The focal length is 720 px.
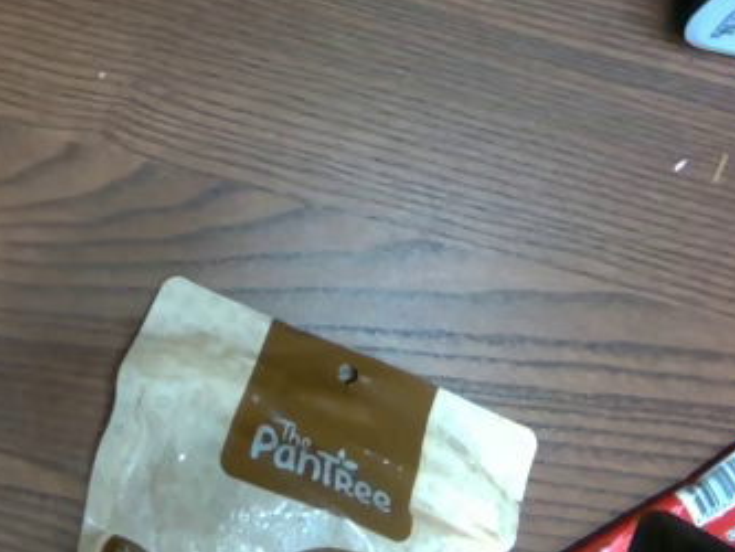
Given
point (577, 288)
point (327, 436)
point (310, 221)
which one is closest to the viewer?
point (327, 436)

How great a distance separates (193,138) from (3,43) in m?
0.085

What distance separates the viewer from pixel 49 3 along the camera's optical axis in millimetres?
273

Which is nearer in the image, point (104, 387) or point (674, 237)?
point (104, 387)

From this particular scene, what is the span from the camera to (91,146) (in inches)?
10.65

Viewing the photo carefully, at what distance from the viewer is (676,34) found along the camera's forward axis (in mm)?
328

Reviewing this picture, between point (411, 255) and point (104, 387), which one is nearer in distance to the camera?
point (104, 387)

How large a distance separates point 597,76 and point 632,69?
0.015 m

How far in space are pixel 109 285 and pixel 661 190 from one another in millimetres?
226

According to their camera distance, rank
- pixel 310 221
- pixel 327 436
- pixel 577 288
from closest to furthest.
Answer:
pixel 327 436 → pixel 310 221 → pixel 577 288

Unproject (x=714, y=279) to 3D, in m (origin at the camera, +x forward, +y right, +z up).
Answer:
(0.319, 0.137, -0.002)

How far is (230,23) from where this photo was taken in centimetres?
28.8

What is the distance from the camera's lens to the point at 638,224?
31.5 centimetres

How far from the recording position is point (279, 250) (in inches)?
11.10

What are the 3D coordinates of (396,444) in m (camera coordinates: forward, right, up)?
(0.268, 0.009, -0.062)

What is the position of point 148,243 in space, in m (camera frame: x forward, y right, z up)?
(0.271, -0.086, 0.013)

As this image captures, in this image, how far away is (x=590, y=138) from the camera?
1.032ft

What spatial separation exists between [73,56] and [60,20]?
1.6cm

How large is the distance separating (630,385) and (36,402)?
234 mm

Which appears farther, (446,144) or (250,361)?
(446,144)

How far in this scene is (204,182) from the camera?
0.914 feet

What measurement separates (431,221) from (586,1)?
11.5cm

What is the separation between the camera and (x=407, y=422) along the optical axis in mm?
275
